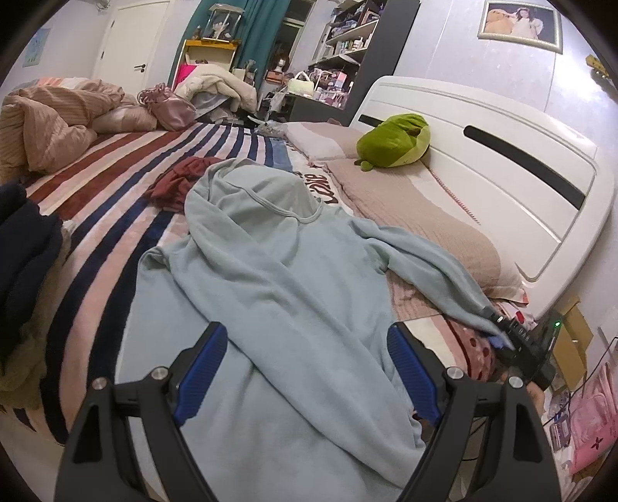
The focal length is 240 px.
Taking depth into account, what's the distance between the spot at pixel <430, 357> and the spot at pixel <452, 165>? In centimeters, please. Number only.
90.5
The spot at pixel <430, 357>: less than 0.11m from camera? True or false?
True.
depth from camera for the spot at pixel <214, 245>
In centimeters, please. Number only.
29.5
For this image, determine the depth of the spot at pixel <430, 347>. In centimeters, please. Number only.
29.6
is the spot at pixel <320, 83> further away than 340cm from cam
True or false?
False.
